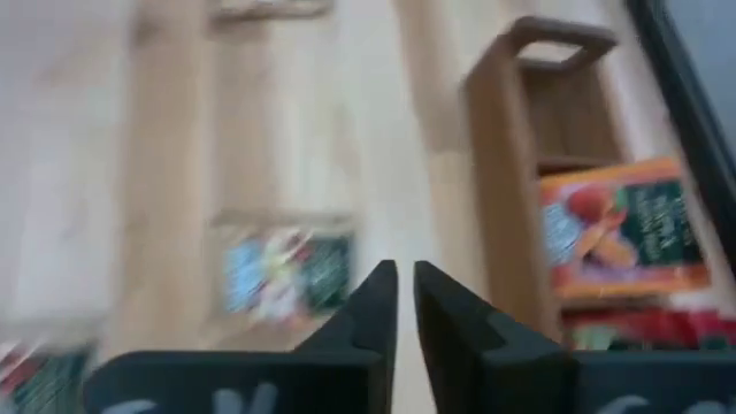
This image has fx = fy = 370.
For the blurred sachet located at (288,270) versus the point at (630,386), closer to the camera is the point at (630,386).
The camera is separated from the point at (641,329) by sixteen centimetres.
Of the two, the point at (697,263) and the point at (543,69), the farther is the point at (543,69).
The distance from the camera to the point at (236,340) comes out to eighteen centimetres.
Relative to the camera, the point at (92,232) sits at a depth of nineteen centimetres.
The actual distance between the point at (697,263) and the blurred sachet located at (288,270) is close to twenty centimetres.
